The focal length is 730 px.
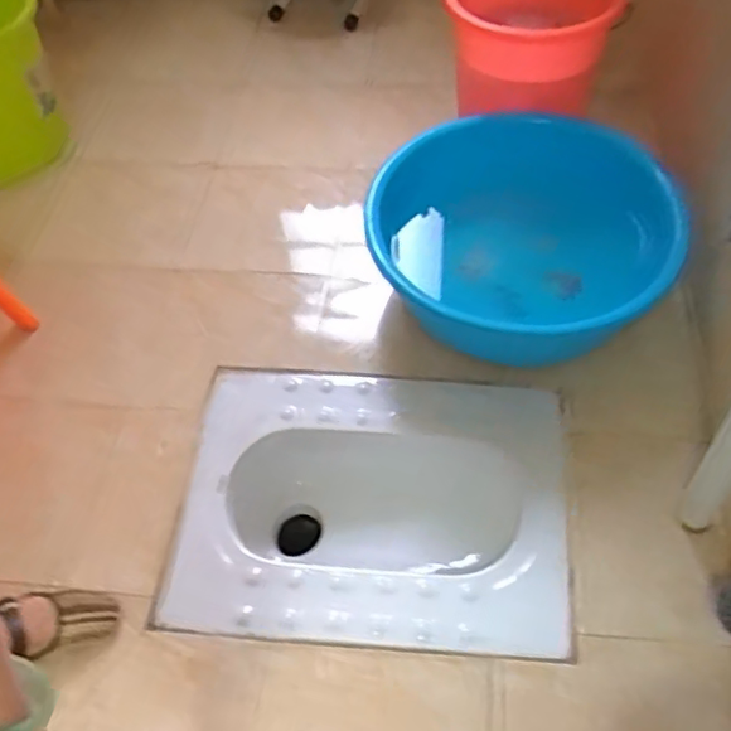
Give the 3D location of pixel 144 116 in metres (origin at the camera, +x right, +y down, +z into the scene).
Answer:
(-0.496, -0.559, 1.665)

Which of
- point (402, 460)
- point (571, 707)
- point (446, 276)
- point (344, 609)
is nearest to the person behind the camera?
point (571, 707)

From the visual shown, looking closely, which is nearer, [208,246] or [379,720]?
[379,720]

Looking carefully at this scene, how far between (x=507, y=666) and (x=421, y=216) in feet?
2.708

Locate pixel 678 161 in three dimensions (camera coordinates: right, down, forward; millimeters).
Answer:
(713, -463, 1655)

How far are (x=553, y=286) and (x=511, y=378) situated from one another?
177 mm

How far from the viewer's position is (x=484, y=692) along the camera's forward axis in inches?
34.83

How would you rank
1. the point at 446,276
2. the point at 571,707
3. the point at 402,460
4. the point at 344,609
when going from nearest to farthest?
the point at 571,707, the point at 344,609, the point at 402,460, the point at 446,276

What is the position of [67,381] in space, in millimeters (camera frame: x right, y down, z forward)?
(-488, 26, 1216)

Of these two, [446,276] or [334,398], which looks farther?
[446,276]

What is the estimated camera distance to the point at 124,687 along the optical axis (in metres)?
0.906

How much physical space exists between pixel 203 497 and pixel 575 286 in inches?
26.56

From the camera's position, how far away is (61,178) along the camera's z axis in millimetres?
1505

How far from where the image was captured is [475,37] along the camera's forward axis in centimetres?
125.4

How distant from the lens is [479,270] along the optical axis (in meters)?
1.299

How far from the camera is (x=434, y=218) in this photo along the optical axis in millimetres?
1401

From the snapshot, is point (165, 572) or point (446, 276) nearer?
point (165, 572)

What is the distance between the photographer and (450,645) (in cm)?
93.2

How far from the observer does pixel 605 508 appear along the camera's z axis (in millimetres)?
1028

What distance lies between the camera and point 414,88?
64.17 inches

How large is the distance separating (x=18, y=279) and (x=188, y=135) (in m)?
0.511

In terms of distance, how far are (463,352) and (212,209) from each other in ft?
1.903

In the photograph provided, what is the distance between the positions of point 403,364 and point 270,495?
0.306 m
